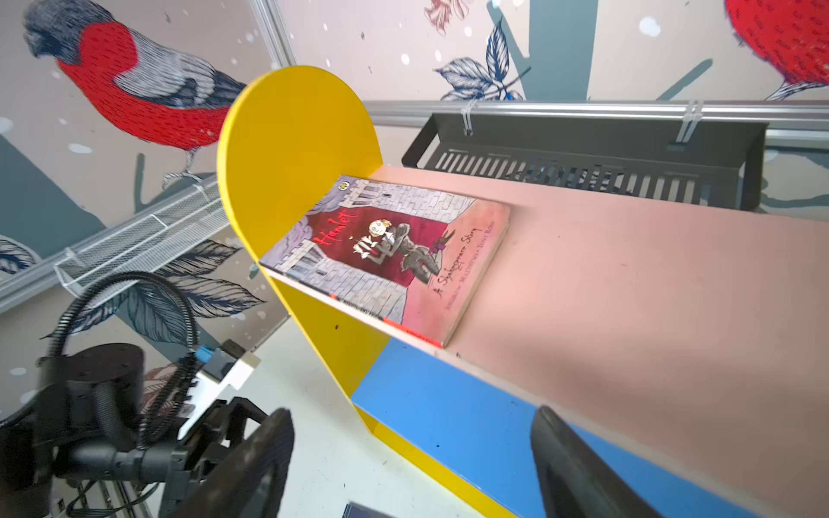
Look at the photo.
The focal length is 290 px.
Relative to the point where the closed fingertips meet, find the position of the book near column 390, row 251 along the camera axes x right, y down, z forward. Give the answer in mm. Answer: (-18, -53, 151)
